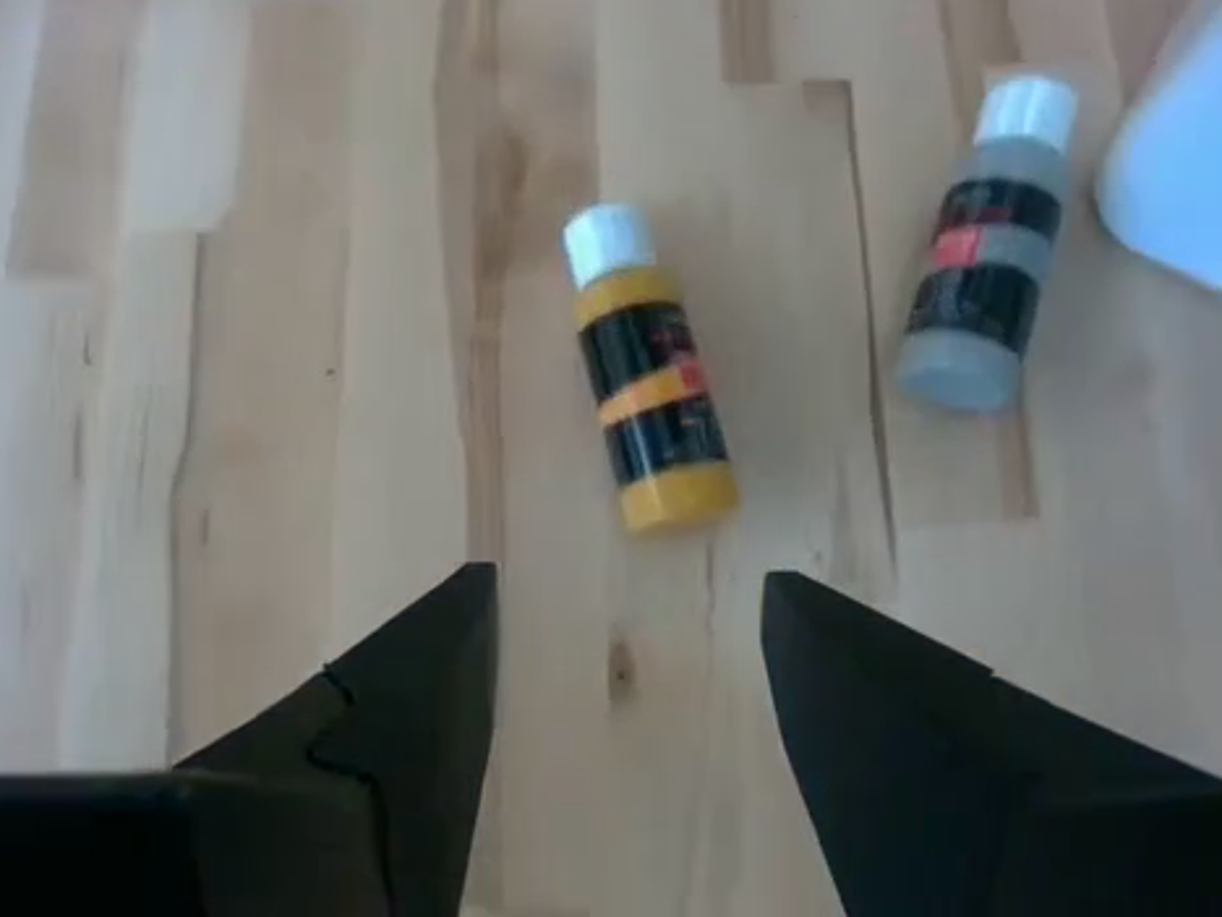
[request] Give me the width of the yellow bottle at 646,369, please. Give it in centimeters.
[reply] Approx. 3.2 cm
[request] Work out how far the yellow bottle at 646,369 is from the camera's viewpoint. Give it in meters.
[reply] Approx. 0.242 m
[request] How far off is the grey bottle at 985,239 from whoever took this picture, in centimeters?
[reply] Approx. 24.0 cm
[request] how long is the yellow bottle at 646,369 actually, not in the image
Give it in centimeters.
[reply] Approx. 10.2 cm
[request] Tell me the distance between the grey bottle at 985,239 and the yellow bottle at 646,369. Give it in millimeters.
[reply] Approx. 104 mm
